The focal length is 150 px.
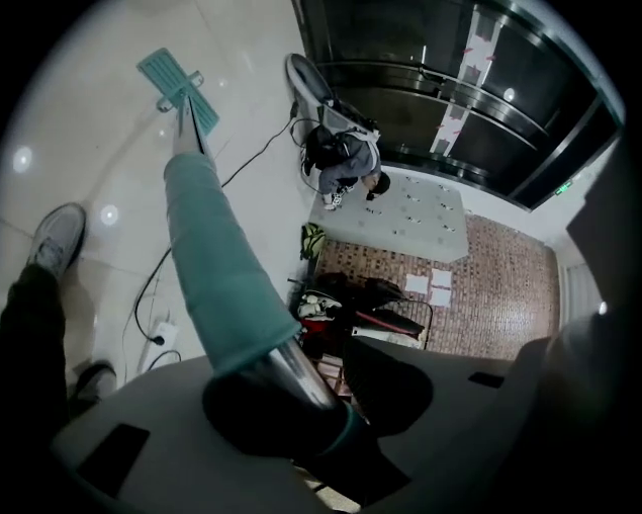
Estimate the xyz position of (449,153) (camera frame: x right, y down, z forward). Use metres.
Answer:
(1.666, -1.351, 1.397)

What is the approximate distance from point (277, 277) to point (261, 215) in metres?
0.55

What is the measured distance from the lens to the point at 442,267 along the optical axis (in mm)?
1815

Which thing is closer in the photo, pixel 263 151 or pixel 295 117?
pixel 263 151

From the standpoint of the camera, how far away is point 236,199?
0.59m

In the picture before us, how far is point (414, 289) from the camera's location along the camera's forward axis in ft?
5.85

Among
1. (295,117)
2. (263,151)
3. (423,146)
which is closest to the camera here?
(263,151)

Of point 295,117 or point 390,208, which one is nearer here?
point 295,117

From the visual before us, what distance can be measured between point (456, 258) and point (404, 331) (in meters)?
1.21

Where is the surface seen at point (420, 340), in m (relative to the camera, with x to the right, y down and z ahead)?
(0.986, 0.833, 1.252)

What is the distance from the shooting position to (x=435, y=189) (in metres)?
1.62

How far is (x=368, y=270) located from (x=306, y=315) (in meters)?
0.96

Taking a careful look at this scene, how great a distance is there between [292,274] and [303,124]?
129.8 cm

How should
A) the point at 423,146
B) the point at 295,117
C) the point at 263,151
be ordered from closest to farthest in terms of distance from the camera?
the point at 263,151
the point at 295,117
the point at 423,146

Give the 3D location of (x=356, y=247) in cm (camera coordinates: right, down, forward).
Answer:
(46.6, -12.7, 197.5)

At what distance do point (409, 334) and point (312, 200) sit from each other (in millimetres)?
1708

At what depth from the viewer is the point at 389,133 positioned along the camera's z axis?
1.47 m

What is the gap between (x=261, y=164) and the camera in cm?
67.3

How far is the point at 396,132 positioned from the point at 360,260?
5.533ft

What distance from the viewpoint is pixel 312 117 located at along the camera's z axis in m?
0.99

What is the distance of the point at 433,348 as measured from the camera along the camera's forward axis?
61.76 inches

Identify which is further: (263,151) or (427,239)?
(427,239)

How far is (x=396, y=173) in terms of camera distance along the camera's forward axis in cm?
170.3
